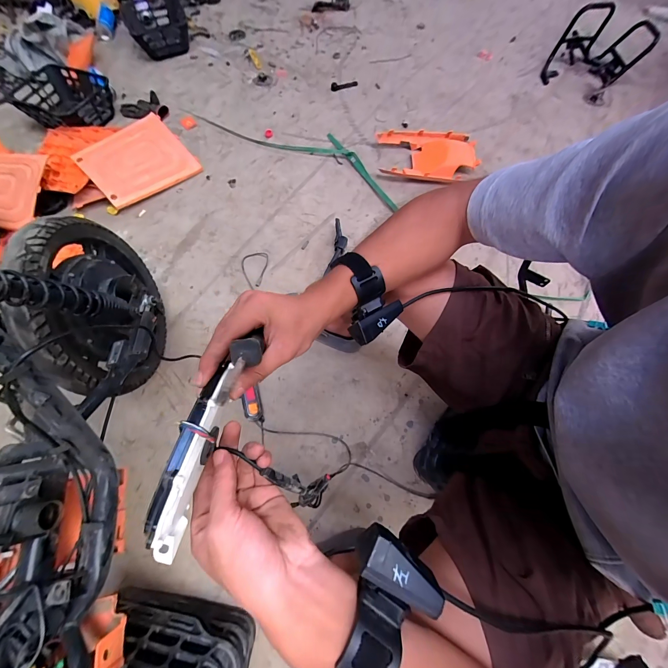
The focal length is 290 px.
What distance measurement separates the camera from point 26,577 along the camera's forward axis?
40.2 centimetres

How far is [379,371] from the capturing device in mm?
798

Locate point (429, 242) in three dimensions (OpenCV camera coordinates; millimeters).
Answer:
(109, -105, 332)

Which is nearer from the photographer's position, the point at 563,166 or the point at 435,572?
the point at 563,166

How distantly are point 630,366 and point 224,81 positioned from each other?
177.0cm

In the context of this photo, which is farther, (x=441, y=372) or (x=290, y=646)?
(x=441, y=372)

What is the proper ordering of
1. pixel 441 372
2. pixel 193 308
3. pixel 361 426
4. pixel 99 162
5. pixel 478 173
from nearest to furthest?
1. pixel 441 372
2. pixel 361 426
3. pixel 193 308
4. pixel 99 162
5. pixel 478 173

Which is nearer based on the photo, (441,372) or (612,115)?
(441,372)

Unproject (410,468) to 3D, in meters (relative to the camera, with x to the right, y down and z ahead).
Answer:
(0.184, 0.325, 0.696)

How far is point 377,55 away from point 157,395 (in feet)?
6.203

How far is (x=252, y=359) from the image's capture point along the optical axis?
0.227 m

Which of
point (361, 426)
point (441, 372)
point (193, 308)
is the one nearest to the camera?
point (441, 372)

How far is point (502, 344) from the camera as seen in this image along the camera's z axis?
39.7 centimetres

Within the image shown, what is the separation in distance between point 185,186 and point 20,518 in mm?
1045

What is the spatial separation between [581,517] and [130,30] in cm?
220.3

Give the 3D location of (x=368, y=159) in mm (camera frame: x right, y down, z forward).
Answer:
(138, -689, 1139)

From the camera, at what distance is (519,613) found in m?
0.263

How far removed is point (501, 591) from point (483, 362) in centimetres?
25.4

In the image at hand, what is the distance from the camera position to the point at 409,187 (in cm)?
106.9

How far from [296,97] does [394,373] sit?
1287mm

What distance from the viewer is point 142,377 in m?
0.686

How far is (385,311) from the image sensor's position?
349mm

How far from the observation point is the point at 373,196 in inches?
41.27
